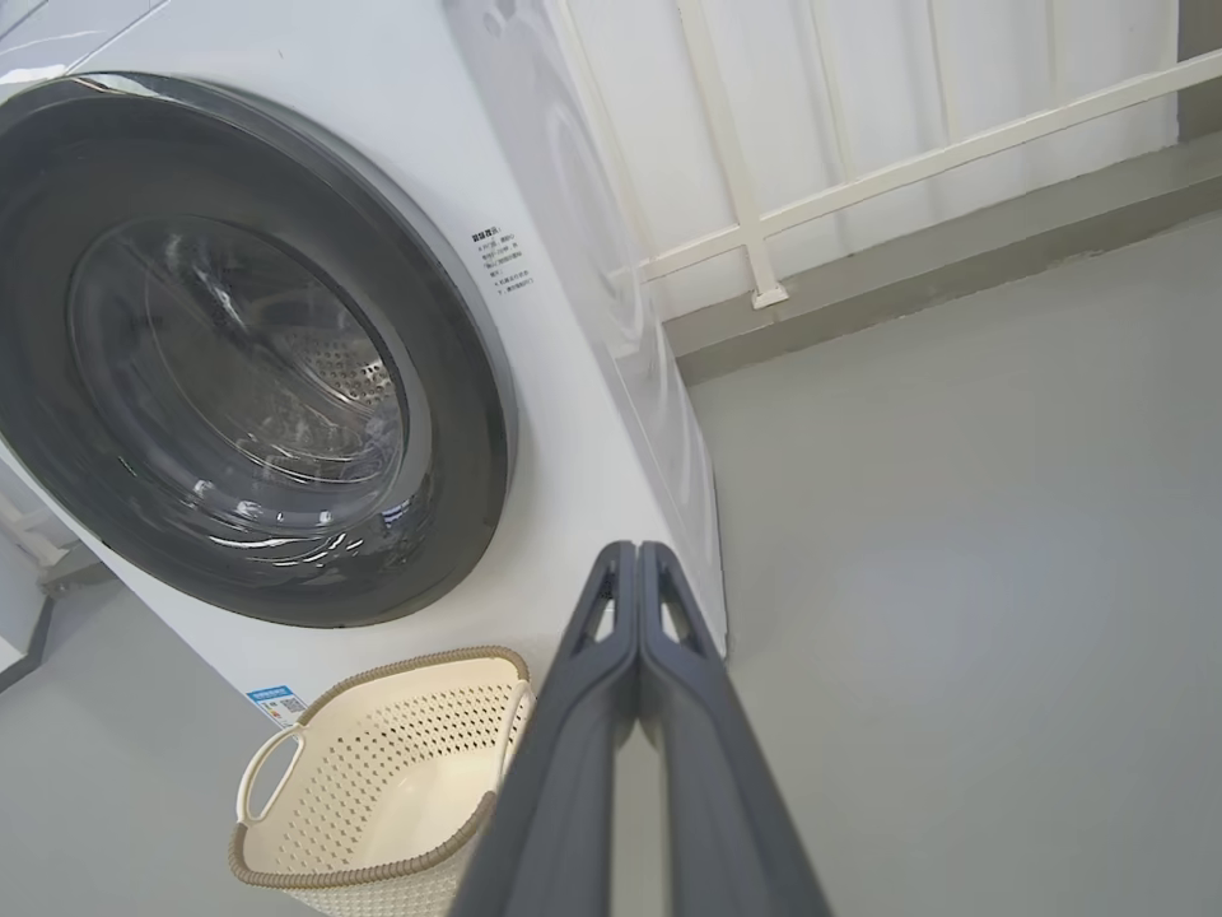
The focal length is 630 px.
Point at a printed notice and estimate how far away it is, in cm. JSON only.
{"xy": [497, 243], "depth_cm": 41.2}
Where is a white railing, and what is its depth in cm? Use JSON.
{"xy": [1040, 122], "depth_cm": 98.2}
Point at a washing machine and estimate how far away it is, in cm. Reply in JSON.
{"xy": [219, 227], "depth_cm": 42.9}
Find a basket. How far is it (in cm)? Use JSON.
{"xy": [355, 842], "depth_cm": 60.5}
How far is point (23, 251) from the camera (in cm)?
42.7
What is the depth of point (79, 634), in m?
1.350
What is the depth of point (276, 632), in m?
0.633
